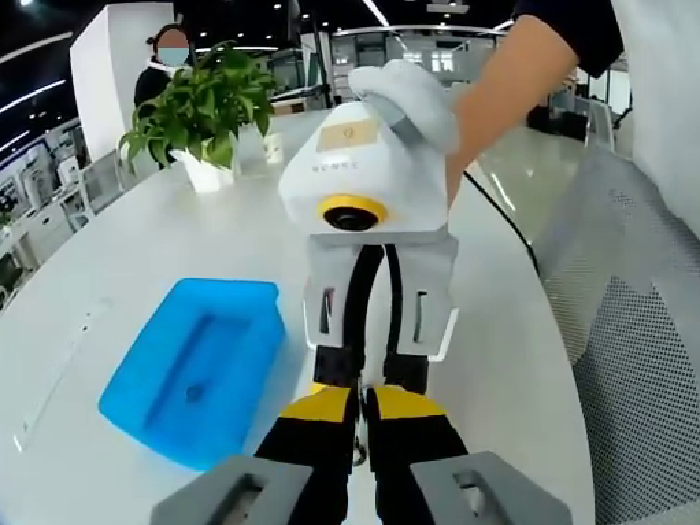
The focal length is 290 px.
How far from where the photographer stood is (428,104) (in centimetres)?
9.9

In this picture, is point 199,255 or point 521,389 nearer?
point 521,389

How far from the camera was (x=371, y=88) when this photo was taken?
4.30 inches

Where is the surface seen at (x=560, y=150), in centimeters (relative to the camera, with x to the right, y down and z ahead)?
(301.0, -160.5, 310.2)

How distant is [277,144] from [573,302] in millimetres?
727

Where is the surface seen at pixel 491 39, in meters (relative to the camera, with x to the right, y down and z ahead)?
(2.810, -4.509, 4.012)

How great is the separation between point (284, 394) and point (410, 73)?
0.757 feet

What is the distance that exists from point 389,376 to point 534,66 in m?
0.243

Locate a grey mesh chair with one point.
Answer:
(684, 379)

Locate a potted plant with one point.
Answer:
(203,106)

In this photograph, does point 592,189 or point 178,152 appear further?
point 178,152

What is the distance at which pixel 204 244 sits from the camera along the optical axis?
42.6 centimetres

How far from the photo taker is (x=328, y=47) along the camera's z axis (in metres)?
4.771

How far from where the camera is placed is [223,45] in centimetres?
45.4

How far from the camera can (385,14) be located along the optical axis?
159.65 inches

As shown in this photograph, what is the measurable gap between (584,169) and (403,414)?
329 mm

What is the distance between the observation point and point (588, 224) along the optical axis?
232 mm

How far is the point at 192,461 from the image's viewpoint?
4.81 inches

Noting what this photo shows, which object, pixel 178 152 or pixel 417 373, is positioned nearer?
pixel 417 373
